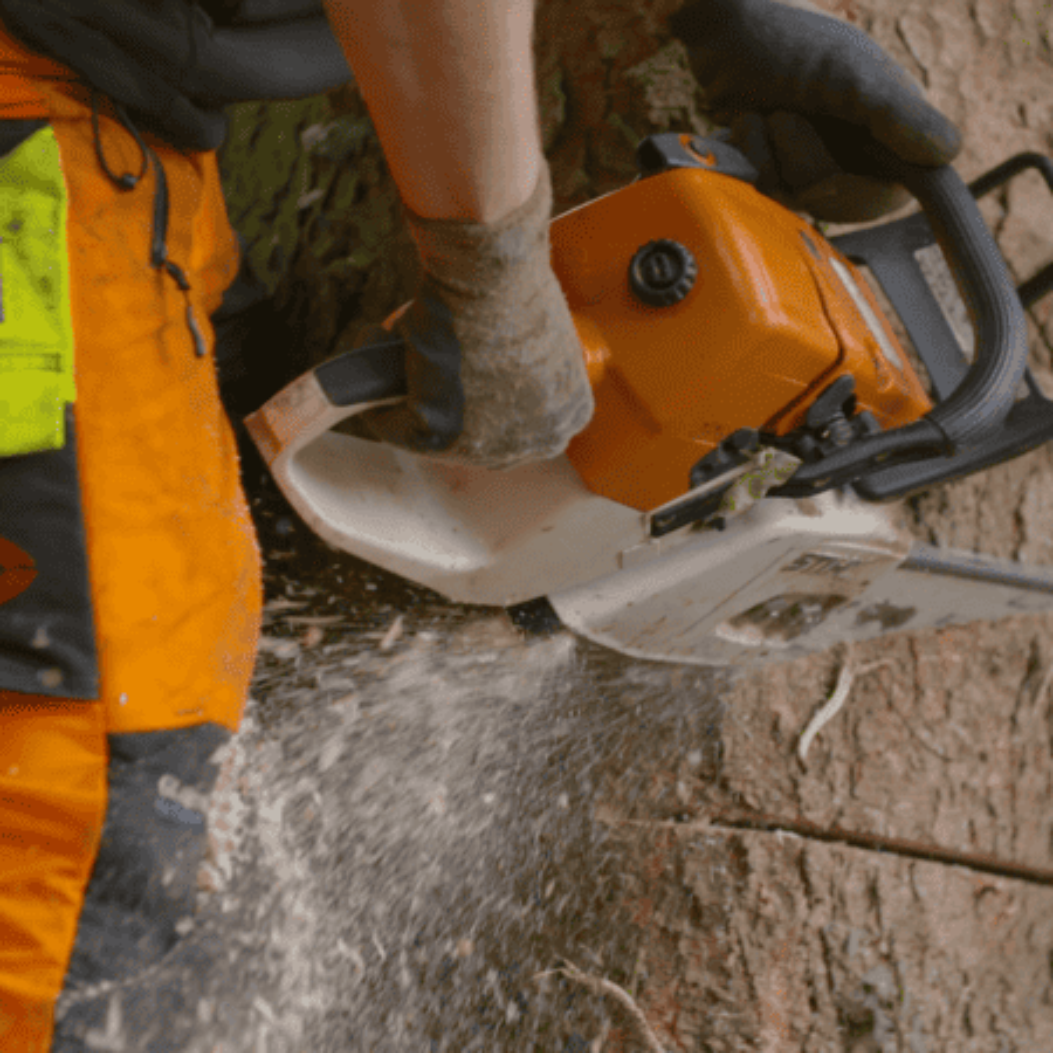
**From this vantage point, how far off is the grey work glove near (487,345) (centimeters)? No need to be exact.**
about 61 centimeters

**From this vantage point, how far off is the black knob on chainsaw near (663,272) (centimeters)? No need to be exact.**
about 67 centimeters

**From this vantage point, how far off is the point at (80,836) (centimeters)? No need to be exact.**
about 58 centimeters

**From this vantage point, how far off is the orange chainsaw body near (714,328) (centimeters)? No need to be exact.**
about 67 centimeters

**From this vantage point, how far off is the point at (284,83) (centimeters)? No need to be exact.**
about 73 centimeters

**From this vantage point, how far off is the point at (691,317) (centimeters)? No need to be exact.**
about 67 centimeters

